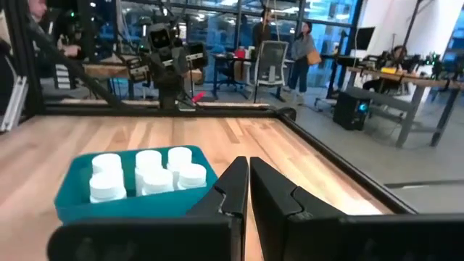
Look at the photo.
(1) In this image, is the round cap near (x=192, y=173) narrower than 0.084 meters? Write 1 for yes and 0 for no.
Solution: 1
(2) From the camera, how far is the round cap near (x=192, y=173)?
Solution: 0.313 meters
